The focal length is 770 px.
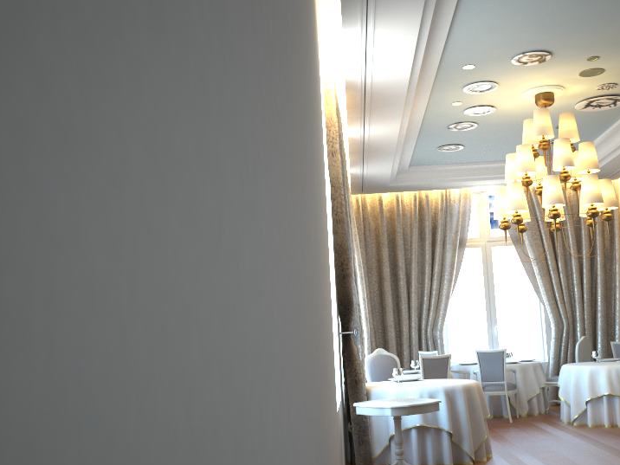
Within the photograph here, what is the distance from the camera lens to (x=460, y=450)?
8057mm

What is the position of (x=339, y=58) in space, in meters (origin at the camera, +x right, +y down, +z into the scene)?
(0.33, -1.99, 8.82)

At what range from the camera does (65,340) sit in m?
0.56

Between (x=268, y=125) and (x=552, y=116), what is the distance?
9.44 metres

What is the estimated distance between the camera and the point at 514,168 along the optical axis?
9562 mm

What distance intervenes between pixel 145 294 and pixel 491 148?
12153 millimetres

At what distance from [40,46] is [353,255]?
7.82 m

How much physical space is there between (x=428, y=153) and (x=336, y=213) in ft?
16.2

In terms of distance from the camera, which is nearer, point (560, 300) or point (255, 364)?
point (255, 364)

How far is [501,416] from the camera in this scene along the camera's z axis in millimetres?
12283

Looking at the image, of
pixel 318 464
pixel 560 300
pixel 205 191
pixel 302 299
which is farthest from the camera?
pixel 560 300

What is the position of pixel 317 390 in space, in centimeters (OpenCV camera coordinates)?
(4, 77, 370)

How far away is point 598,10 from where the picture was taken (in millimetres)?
7230

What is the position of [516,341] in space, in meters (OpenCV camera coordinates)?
(5.59, 2.95, 20.65)

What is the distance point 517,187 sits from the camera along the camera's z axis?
906 cm

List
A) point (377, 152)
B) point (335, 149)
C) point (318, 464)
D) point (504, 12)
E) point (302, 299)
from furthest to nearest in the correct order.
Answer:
1. point (377, 152)
2. point (335, 149)
3. point (504, 12)
4. point (318, 464)
5. point (302, 299)

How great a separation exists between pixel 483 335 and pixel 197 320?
20466 mm

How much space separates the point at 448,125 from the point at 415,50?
371cm

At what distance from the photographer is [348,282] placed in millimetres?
8206

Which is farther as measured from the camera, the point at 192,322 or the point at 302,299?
the point at 302,299

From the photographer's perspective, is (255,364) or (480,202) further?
(480,202)

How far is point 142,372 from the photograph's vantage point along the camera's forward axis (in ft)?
2.47

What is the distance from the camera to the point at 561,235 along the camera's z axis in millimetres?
14159
